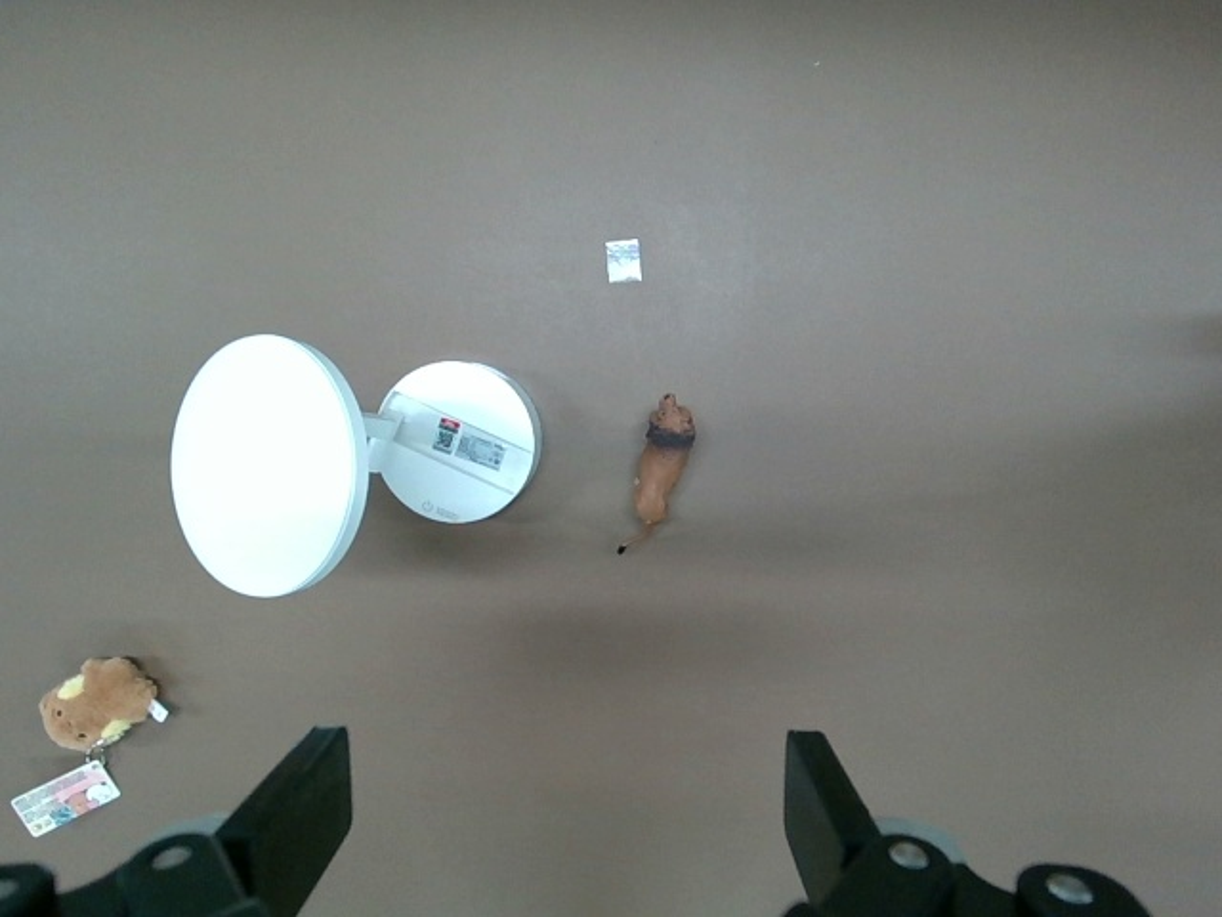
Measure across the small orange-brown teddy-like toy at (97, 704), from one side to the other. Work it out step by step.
True size ~ 5.6 cm
Edge pixels: (76, 677), (121, 734)
Size in pixels = sqrt((121 - 76)**2 + (734 - 677)**2) = 73 px
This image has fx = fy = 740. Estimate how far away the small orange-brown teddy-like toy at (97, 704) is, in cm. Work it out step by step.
Distance = focal length * true size / size in pixels = 740 * 5.6 / 73 = 56.8 cm
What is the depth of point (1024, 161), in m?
0.522
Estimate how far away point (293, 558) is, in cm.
31.5
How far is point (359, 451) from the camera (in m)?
0.308
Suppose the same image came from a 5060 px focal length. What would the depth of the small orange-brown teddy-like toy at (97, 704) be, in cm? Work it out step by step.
Distance = focal length * true size / size in pixels = 5060 * 5.6 / 73 = 388.2 cm
